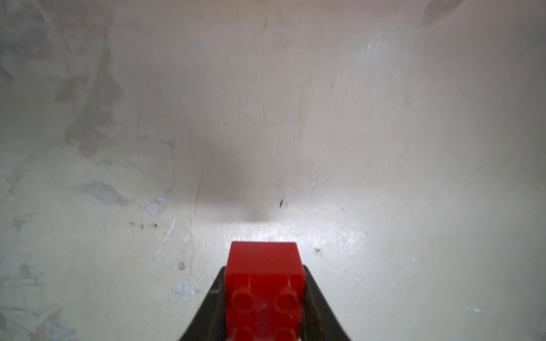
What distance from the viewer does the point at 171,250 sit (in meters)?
0.15

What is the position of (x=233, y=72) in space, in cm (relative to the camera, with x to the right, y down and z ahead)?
(-2.1, -6.2, 13.8)

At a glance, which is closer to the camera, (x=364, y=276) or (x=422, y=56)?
(x=422, y=56)

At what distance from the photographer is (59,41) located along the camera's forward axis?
0.13 m

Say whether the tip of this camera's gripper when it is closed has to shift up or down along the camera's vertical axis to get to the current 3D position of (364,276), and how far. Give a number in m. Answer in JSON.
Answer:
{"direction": "down", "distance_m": 0.038}

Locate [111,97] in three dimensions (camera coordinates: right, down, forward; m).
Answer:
(-0.109, -0.045, 0.138)

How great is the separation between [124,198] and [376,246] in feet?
0.67

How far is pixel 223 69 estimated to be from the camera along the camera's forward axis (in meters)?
0.14

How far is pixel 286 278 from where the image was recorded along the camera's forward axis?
0.07 m

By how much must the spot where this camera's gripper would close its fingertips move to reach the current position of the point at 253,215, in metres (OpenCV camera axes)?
(-0.006, -0.013, 0.057)

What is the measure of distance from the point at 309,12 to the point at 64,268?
263 mm

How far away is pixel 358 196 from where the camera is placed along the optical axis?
0.499 ft

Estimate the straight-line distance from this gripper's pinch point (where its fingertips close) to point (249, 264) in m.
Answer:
0.02

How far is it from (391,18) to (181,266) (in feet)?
0.78

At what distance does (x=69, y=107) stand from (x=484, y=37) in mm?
306

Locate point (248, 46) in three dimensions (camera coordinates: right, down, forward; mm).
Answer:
(-10, -79, 136)

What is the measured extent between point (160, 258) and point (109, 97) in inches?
4.75

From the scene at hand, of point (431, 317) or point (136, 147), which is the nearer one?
point (136, 147)

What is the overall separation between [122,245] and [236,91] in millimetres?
144

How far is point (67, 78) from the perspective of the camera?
0.444 feet

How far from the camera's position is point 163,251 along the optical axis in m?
0.15

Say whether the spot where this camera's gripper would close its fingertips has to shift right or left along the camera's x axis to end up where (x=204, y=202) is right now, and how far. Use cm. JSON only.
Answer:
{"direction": "left", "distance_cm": 4.5}

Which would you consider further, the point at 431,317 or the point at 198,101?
the point at 431,317

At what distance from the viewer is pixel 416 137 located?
0.15 metres

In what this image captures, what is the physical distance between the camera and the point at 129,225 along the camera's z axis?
0.491 ft
